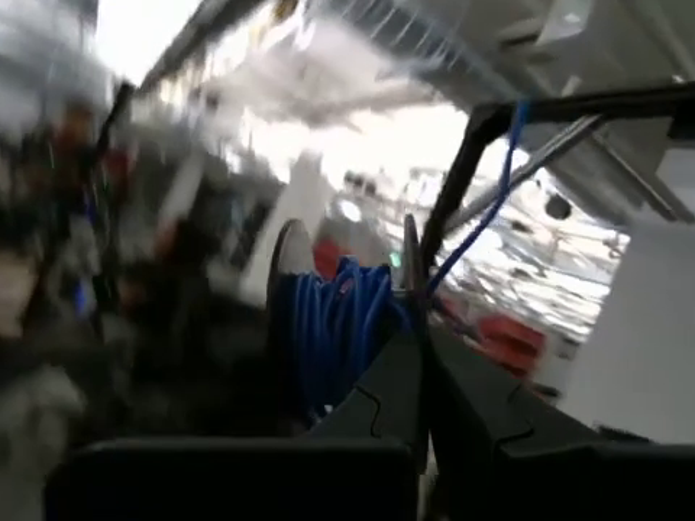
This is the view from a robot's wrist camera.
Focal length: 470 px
which farther point (6, 326) vs point (688, 320) ... Point (688, 320).
measured depth of point (526, 52) ... 2.8 m.
camera depth of point (590, 400) ... 3.3 m.
